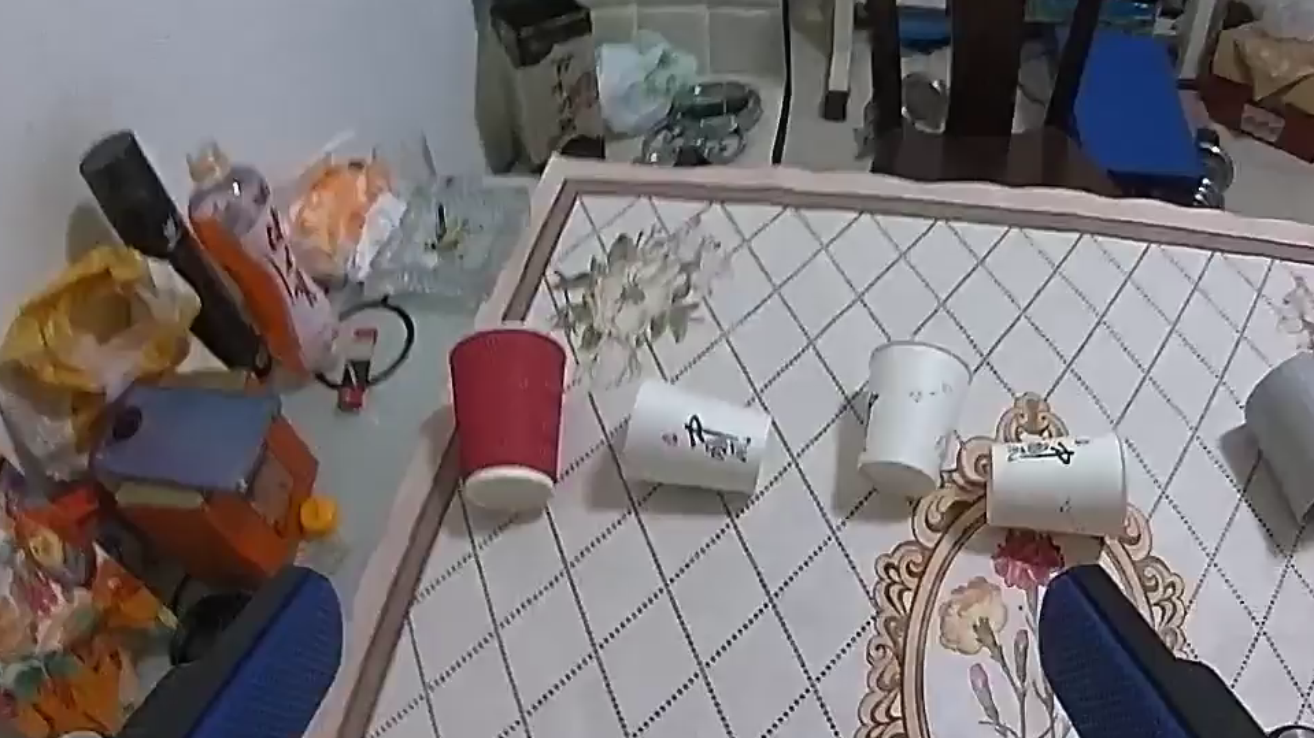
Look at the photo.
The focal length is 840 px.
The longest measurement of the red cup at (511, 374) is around 13.6 cm.
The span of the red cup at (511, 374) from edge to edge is 7.6 cm.
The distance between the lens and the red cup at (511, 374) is 58.8 cm.
